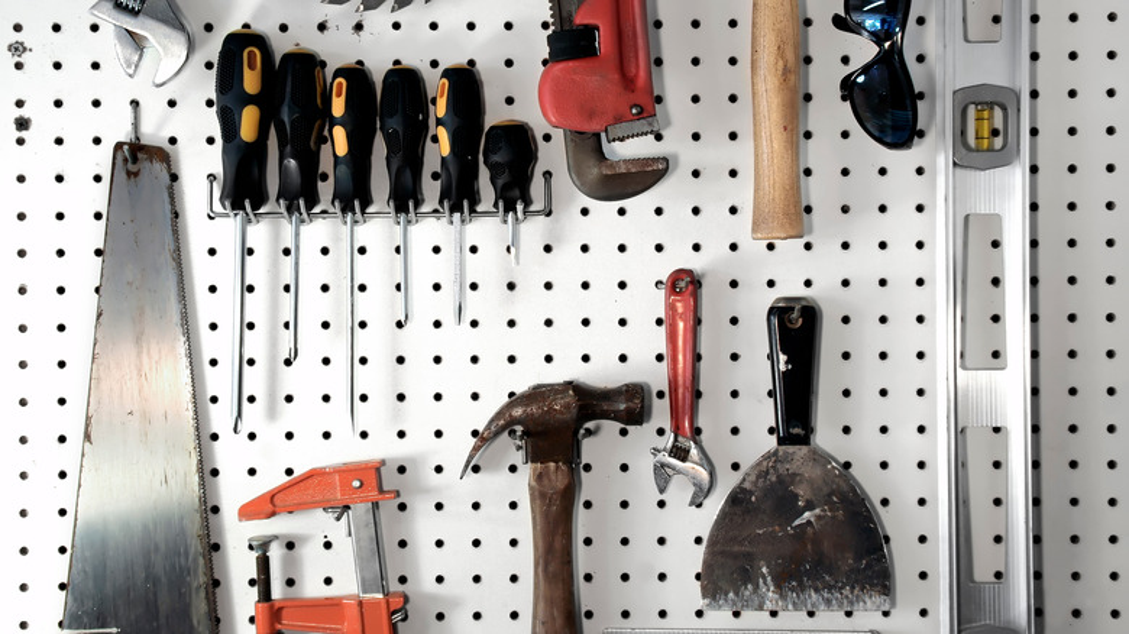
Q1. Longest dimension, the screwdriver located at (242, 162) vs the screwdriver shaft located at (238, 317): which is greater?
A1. the screwdriver

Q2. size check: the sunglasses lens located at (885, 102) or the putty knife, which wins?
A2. the putty knife

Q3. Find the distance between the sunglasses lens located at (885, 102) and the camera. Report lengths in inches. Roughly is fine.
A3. 31 in

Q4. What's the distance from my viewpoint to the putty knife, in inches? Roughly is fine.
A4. 32 in

